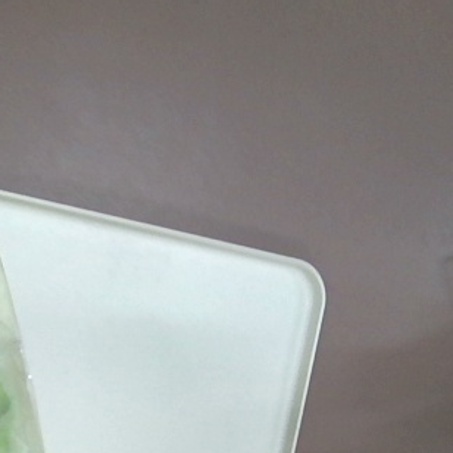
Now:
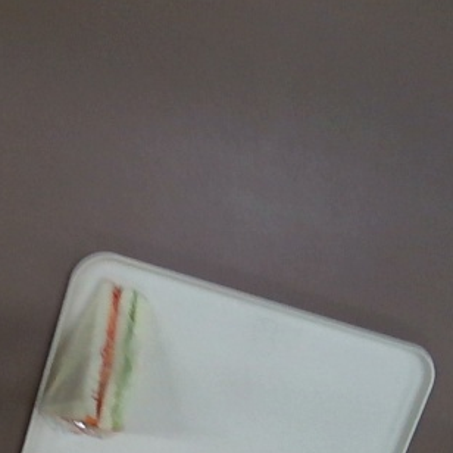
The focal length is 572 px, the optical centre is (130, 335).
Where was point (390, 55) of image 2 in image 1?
out of view
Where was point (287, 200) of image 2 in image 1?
[130, 91]
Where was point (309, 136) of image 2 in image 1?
[145, 9]
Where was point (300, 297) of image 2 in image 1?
[162, 213]
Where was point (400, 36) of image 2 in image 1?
out of view
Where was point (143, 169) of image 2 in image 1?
out of view
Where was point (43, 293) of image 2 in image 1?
out of view
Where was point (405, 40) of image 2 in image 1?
out of view
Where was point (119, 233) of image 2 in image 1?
out of view
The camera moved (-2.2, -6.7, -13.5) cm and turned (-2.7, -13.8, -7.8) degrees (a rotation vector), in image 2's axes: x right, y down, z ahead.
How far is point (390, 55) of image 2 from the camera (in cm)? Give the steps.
In image 1: out of view, so can't triangulate
Estimated depth ≈ 52.2 cm
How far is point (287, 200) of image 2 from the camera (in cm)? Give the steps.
In image 1: (130, 91)
Lens distortion: small
Without the rotation = (130, 91) rotated by (2.7, 13.8, 7.8) degrees = (309, 61)
Disparity in y = 61 − 200 = -139 px
Pixels from centre = 61 − 335 = -274 px
Depth = (focal length × move down − pixels from centre × move ahead) / disparity = (572 × (-6.7) − (-274) × (-13.5)) / (-139) = (-3832.4 − 3699) / (-139) = -7531.4 / (-139) = 54.2 cm
